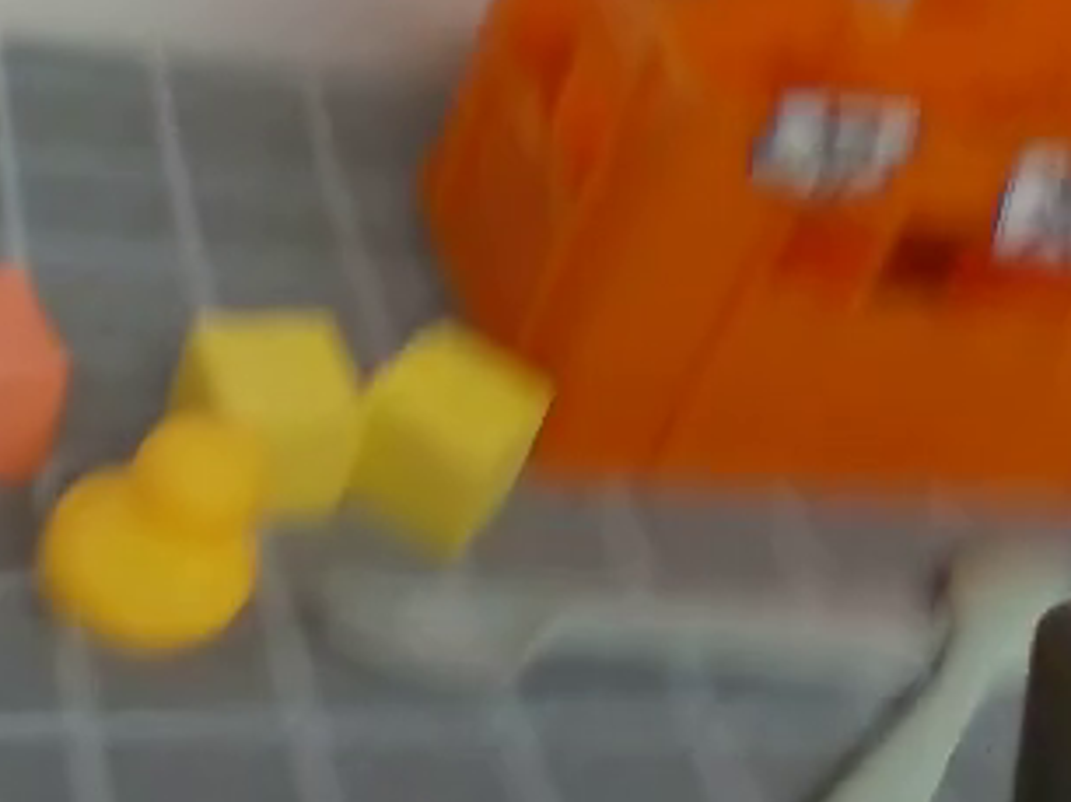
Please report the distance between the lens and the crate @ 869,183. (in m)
0.484 m
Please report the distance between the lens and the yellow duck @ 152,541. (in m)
0.460 m
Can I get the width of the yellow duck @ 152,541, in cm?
4.6 cm
